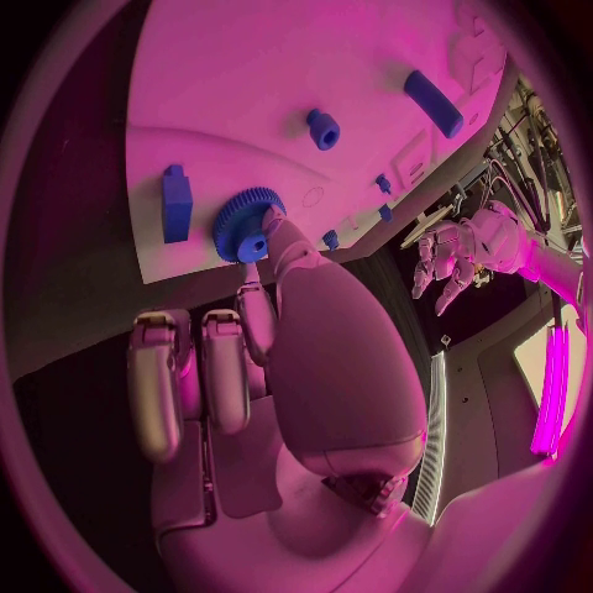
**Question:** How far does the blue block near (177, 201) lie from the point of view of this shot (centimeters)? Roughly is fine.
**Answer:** 6 cm

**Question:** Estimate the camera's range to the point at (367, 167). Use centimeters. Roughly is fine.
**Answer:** 15 cm

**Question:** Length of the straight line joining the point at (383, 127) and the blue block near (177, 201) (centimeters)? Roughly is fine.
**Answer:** 16 cm

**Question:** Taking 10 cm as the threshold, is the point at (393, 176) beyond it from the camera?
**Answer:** yes

